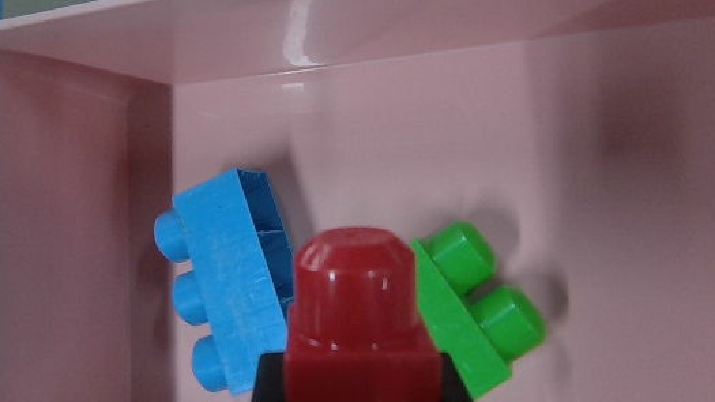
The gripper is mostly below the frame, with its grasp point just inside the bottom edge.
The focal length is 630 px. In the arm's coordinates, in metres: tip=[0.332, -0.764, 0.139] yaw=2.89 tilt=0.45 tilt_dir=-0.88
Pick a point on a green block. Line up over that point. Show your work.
Green block: at (490, 331)
Where the gripper would land: (354, 390)
Offset right in the picture ≈ 0.024 m
Offset up in the picture ≈ 0.004 m
Picture right, in the arm's axes = (cos(yaw), sin(yaw)) = (cos(2.89), sin(2.89)) = (-0.969, 0.249)
Picture up, in the arm's axes = (-sin(yaw), cos(yaw)) = (-0.249, -0.969)
Move = offset right · picture right + offset up · picture up = 0.024 · (-0.969, 0.249) + 0.004 · (-0.249, -0.969) = (-0.024, 0.002) m
Target = tip + move = (0.332, -0.764) + (-0.024, 0.002) = (0.308, -0.762) m
Distance to move = √((-0.024)² + 0.002²) = 0.024 m
Lined up before moving (within 0.02 m)? 0.024 ≥ 0.02, so no
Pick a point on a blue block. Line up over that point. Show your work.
Blue block: at (221, 224)
Where the gripper would land: (354, 390)
Offset right in the picture ≈ -0.090 m
Offset up in the picture ≈ 0.049 m
Picture right, in the arm's axes = (cos(yaw), sin(yaw)) = (cos(2.89), sin(2.89)) = (-0.969, 0.249)
Picture up, in the arm's axes = (-sin(yaw), cos(yaw)) = (-0.249, -0.969)
Move = offset right · picture right + offset up · picture up = -0.090 · (-0.969, 0.249) + 0.049 · (-0.249, -0.969) = (0.075, -0.070) m
Target = tip + move = (0.332, -0.764) + (0.075, -0.070) = (0.407, -0.834) m
Distance to move = √(0.075² + (-0.070)²) = 0.103 m
Lined up before moving (within 0.02 m)? 0.103 ≥ 0.02, so no
